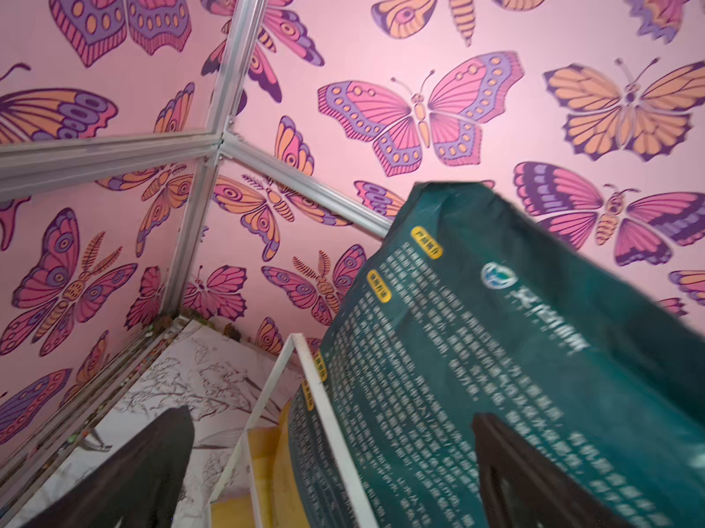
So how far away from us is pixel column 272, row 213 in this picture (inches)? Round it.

It's about 22 inches away.

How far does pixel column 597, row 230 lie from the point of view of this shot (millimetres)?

That's 565 millimetres.

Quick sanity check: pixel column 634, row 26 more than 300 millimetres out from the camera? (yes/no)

Yes.

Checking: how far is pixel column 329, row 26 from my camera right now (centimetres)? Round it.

It's about 46 centimetres away.

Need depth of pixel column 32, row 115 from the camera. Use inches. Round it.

Around 9 inches.

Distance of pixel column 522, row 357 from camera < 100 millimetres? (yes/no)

No.

